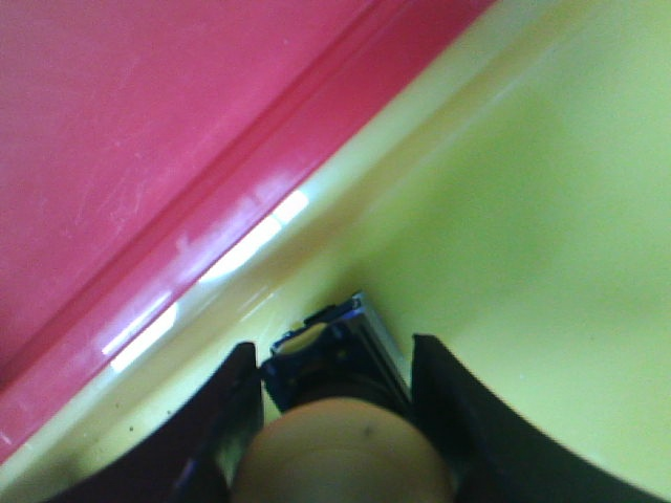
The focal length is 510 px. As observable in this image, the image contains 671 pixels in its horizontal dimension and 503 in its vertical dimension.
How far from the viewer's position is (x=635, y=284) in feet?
0.520

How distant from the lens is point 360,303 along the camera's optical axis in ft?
0.503

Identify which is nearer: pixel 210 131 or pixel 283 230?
pixel 283 230

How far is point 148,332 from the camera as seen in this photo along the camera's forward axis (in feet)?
0.459

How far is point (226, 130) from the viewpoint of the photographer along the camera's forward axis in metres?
0.161

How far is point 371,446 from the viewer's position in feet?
0.292

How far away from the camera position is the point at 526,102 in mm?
153

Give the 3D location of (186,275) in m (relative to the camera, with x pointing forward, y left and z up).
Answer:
(0.139, 0.039, -0.010)

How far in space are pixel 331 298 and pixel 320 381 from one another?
4.2 cm

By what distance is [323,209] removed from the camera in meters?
0.133

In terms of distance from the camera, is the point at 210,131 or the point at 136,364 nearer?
the point at 136,364

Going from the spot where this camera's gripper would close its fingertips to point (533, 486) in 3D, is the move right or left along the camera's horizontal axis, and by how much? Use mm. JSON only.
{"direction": "right", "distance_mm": 21}

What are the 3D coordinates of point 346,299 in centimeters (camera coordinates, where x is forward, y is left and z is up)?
(16.3, -0.5, -1.9)

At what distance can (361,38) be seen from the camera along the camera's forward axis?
138mm

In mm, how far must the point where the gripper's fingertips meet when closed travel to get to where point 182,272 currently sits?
54

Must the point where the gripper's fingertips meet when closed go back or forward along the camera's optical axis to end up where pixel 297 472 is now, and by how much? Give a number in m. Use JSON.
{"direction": "back", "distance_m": 0.031}

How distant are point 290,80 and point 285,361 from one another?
83mm

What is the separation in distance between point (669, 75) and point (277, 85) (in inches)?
4.48

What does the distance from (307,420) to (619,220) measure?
0.117 m

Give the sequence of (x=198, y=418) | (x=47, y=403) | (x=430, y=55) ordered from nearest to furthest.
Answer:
1. (x=198, y=418)
2. (x=430, y=55)
3. (x=47, y=403)

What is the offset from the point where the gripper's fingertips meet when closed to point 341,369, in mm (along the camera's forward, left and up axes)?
(12, 1, 0)

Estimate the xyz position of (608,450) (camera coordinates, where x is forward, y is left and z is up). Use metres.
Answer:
(0.167, -0.088, -0.067)

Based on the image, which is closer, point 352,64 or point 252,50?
point 352,64

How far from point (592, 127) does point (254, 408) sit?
0.124 metres

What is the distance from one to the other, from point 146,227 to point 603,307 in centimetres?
14.4

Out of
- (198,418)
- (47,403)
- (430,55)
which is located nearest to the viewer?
(198,418)

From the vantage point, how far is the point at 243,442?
3.64 inches
